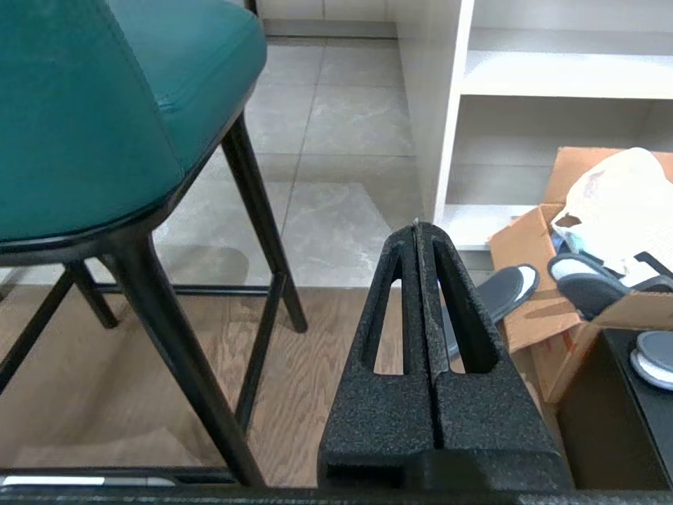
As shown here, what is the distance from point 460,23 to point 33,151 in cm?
60.9

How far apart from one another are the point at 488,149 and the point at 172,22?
0.941 metres

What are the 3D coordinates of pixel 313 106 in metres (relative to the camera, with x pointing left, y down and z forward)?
(0.087, -0.580, 1.810)

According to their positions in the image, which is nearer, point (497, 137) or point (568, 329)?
point (568, 329)

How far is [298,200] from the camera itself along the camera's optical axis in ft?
4.359

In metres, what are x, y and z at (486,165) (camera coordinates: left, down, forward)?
(-0.416, -0.240, 1.217)

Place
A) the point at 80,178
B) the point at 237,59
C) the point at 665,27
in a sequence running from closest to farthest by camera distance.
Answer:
the point at 80,178, the point at 237,59, the point at 665,27

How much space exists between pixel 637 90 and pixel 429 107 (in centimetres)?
42.8

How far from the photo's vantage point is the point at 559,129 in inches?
45.67

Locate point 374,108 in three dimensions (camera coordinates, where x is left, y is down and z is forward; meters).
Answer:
(-0.156, -0.569, 1.781)

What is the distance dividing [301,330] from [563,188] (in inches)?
23.74

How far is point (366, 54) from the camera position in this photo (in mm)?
2241

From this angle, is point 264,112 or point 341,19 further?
point 341,19

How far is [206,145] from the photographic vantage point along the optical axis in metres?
0.414

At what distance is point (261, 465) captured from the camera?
76.7 cm

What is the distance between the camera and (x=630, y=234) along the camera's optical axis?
0.723m

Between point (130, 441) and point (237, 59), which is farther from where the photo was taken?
point (130, 441)

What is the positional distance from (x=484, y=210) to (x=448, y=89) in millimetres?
374

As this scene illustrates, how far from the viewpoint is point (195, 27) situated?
46.5 cm

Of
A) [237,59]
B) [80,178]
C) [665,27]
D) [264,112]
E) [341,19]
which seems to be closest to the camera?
[80,178]

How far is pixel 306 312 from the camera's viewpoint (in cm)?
101.1

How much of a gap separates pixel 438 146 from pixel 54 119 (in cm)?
72.2

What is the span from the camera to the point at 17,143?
27.4 cm
